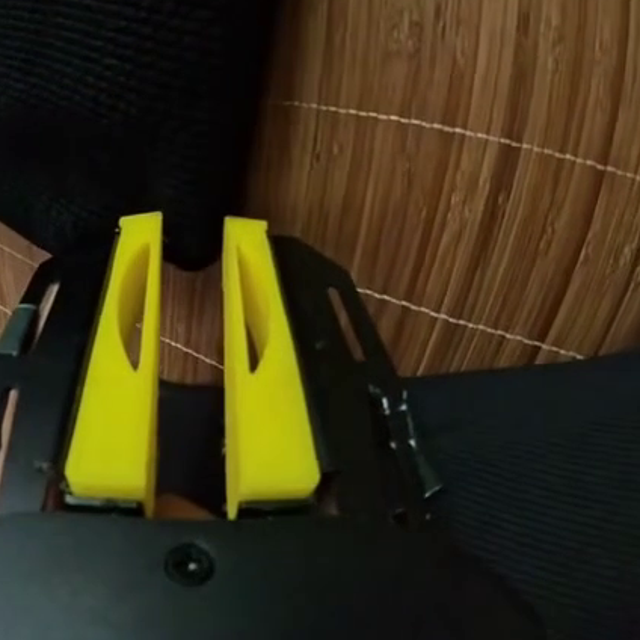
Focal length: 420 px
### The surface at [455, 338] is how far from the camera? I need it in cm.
19.2

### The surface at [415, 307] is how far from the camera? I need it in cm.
19.1

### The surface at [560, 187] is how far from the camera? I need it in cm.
14.9

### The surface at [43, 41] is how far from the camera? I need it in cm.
13.0

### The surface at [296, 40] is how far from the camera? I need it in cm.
15.2

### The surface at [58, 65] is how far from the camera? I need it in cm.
13.5

